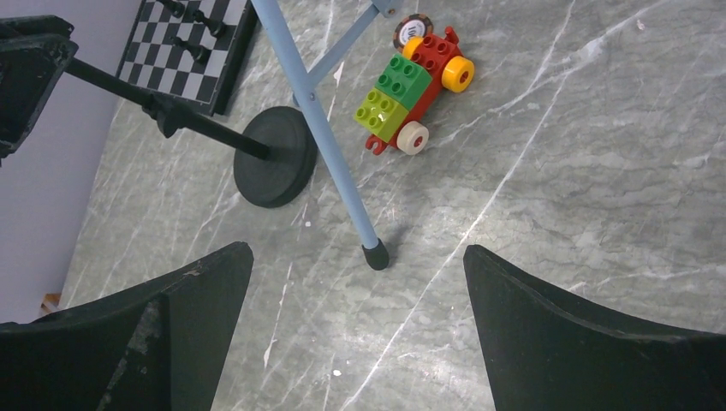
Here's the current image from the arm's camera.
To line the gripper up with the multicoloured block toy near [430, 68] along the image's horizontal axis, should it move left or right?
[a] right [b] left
a
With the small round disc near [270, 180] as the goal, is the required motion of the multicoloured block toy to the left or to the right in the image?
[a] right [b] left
b
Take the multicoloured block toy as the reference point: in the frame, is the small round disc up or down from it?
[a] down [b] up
a
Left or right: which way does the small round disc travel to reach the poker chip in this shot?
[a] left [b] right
b
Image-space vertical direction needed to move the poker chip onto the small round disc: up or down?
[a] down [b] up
a
